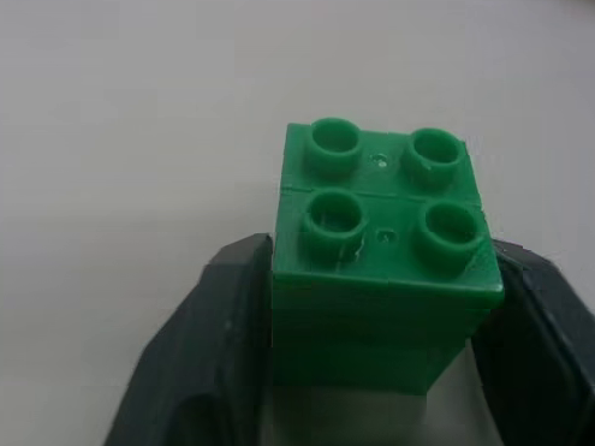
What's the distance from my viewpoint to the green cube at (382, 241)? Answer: About 7.4cm.
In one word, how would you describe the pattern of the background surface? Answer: Plain
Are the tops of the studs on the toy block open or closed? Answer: The tops of the studs are open.
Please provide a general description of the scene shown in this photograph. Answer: A green plastic toy block with four round, hollow studs on top is positioned between two dark gripper fingers. The background is a plain, pale surface with no other distinct objects in view.
